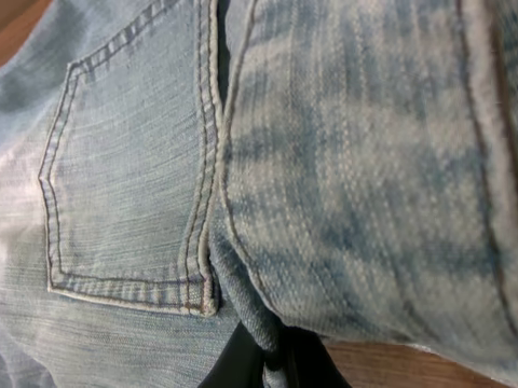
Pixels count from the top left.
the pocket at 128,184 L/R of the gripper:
left
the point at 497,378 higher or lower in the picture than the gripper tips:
lower
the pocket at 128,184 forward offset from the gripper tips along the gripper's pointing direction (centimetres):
6.8
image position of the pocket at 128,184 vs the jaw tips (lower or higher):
higher
